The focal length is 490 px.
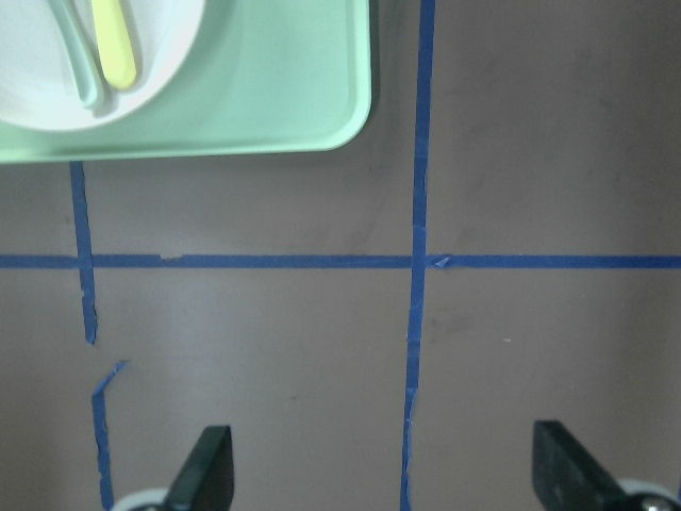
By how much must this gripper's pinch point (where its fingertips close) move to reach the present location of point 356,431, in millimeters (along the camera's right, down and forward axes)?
(0, 82, 234)

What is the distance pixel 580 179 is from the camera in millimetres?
359

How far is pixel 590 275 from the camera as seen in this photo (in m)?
0.375

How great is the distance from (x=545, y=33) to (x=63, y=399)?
0.443 m

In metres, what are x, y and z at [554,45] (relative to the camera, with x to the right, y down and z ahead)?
(0.147, -0.146, 0.339)

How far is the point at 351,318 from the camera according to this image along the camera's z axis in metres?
0.375

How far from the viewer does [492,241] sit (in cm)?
36.6

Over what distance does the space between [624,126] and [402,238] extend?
0.177 meters

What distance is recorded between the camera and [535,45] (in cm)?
33.9

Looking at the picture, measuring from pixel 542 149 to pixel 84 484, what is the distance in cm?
43.8

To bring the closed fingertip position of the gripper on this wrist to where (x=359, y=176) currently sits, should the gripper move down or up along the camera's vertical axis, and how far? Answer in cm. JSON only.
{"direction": "up", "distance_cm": 11.6}

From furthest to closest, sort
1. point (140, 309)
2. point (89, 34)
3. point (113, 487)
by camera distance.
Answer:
point (113, 487) > point (140, 309) > point (89, 34)

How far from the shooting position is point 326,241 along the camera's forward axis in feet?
1.187

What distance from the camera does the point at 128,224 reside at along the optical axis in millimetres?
354

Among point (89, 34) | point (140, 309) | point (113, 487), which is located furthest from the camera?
point (113, 487)

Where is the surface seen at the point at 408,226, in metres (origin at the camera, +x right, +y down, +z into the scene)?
(0.048, -0.023, 0.362)

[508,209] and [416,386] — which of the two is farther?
[416,386]

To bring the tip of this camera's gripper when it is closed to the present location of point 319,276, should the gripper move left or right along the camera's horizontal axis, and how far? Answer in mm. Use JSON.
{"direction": "left", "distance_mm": 29}

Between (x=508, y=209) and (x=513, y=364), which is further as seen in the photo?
(x=513, y=364)

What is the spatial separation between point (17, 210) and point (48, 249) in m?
0.034

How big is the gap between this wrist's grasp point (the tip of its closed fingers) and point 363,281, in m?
0.212

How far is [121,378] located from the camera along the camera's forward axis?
1.241 feet

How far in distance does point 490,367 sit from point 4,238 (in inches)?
14.70

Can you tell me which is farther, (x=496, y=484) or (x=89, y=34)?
(x=496, y=484)

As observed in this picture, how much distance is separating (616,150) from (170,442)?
1.323ft

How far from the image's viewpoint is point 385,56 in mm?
337

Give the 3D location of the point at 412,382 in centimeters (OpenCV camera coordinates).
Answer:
(5.5, 9.8, 38.8)
